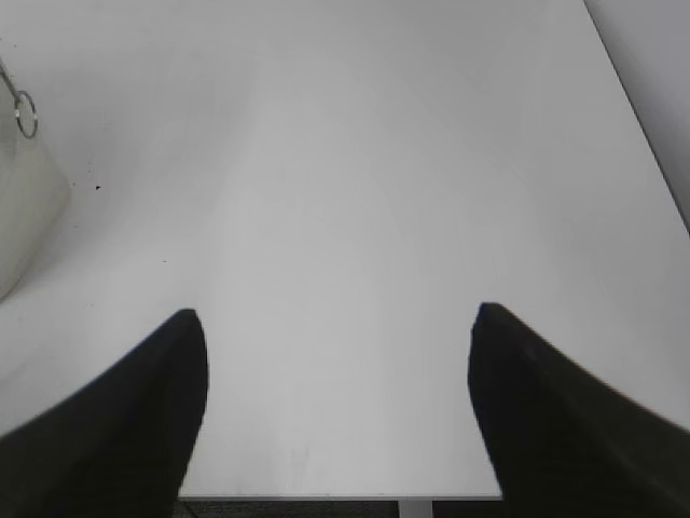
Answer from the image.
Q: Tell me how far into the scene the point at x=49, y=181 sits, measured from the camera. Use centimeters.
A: 37.3
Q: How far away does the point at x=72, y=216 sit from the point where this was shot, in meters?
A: 0.399
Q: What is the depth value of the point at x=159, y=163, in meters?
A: 0.430
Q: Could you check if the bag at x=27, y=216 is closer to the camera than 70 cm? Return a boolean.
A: True
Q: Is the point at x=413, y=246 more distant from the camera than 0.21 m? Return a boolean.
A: True
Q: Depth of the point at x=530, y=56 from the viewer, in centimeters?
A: 52.4
